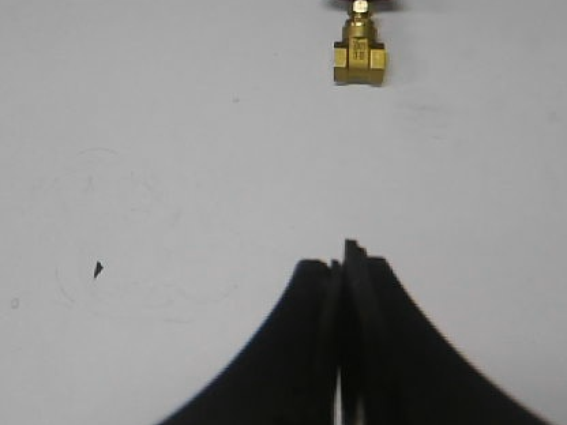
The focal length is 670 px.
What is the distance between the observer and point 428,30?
1.477ft

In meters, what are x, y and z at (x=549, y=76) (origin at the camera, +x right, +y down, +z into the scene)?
(0.180, -0.091, 0.434)

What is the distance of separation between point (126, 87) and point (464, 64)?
23.0 centimetres

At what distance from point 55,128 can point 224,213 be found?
12.8 centimetres

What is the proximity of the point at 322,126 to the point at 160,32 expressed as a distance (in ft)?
0.439

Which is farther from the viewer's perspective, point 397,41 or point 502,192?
point 397,41

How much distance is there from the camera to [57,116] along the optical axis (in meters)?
0.456

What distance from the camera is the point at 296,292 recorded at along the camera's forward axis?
0.111 metres

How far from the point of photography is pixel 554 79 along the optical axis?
0.434 meters

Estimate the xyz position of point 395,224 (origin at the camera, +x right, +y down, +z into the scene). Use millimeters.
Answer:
(71, 7, 419)

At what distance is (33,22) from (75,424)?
268 mm

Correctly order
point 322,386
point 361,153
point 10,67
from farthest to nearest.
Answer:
point 10,67 → point 361,153 → point 322,386

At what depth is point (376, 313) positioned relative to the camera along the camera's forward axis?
0.326ft

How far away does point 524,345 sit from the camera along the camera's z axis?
393 millimetres

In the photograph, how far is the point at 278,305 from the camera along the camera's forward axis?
106 millimetres

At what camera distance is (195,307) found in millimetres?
416

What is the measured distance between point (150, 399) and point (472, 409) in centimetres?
35.6

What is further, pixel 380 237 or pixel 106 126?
pixel 106 126

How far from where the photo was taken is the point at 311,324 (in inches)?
3.88

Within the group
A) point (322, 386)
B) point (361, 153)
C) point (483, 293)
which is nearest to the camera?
point (322, 386)

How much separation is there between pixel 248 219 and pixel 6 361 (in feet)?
0.527

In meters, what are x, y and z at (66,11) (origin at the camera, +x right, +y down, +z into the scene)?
(-0.152, -0.142, 0.476)

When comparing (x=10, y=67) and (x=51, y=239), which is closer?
(x=51, y=239)
